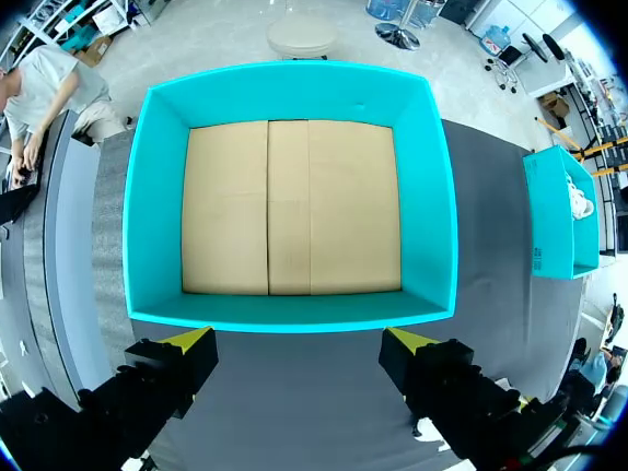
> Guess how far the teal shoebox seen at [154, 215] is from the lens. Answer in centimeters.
About 25.5 centimeters from the camera.
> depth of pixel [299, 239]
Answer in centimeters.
Close to 34.3 centimeters.
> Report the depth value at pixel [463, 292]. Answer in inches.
The camera is 14.3 inches from pixel [463, 292].
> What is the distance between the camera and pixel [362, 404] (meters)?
Its depth is about 0.342 meters.
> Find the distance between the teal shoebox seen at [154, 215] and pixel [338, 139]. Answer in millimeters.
That's roughly 300 millimeters.
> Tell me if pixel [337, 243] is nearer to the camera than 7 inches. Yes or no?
no
